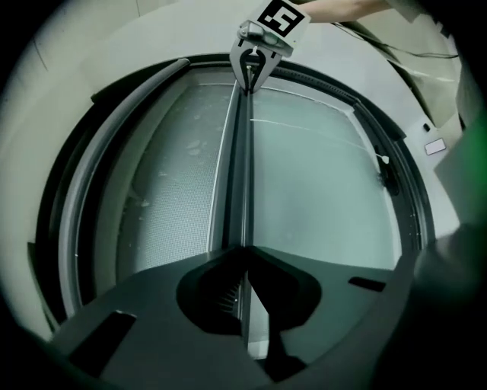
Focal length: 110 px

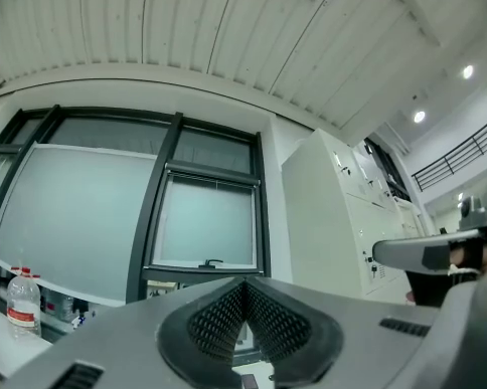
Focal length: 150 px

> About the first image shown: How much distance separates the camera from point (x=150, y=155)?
19.8 cm
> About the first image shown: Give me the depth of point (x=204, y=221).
15.9 cm
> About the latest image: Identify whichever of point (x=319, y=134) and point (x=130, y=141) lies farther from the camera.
point (x=130, y=141)
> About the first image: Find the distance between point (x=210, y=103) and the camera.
27.0 cm
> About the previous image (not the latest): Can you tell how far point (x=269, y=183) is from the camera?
19.4 cm
